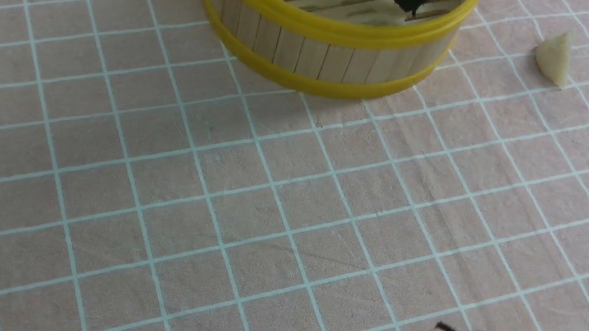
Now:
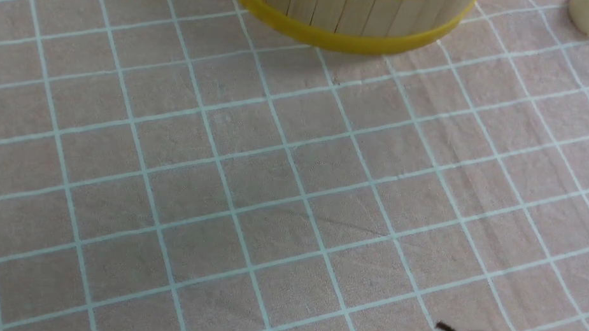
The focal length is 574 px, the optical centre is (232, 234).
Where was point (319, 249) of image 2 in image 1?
[304, 283]
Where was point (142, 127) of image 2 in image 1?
[137, 166]
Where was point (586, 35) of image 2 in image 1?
[552, 82]
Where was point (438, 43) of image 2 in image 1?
[414, 88]
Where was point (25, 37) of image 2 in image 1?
[26, 80]
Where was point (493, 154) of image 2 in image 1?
[466, 193]
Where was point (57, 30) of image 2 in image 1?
[57, 74]
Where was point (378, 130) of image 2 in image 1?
[358, 170]
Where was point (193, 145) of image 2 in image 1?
[185, 183]
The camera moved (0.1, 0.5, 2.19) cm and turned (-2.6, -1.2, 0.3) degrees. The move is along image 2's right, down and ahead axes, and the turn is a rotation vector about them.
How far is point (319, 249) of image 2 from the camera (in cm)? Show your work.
Match in image 1: (304, 283)
Lens distortion: small
Corrected for the turn = (304, 283) rotated by (2.6, 1.2, -0.3) degrees = (316, 257)
Shift in y = 257 - 249 = 8 px, too small to triangulate
Depth by eye ≈ 35.9 cm
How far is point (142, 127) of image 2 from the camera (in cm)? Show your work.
Match in image 1: (137, 166)
Lens distortion: small
Corrected for the turn = (137, 166) rotated by (2.6, 1.2, -0.3) degrees = (148, 140)
Shift in y = 140 - 127 = 13 px
Pixels from centre = 140 - 234 = -94 px
Depth = (focal length * move down - pixels from centre * move ahead) / shift = (574 * 0.5 - (-94) * 2.19) / 13 = (287 - (-205.86)) / 13 = 492.86 / 13 = 37.9 cm
